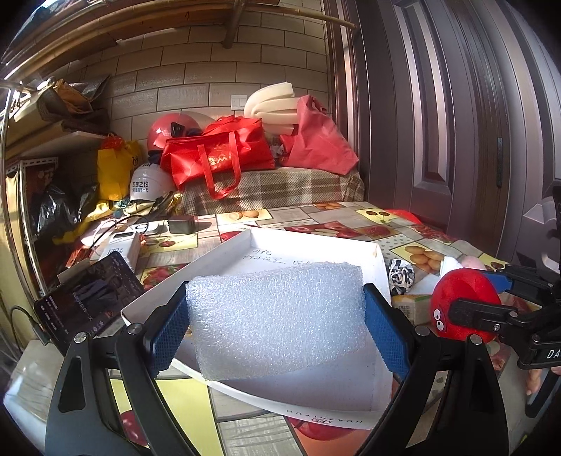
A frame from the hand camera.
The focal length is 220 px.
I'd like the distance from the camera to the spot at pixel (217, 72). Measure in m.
0.867 m.
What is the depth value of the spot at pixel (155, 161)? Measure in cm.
74.0 cm.
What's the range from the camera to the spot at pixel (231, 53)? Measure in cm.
84.7 cm.
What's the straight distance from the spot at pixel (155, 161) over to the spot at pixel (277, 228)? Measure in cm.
59.8 cm.
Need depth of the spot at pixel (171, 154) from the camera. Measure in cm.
66.2 cm.
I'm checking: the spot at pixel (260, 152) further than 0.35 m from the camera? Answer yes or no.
Yes.
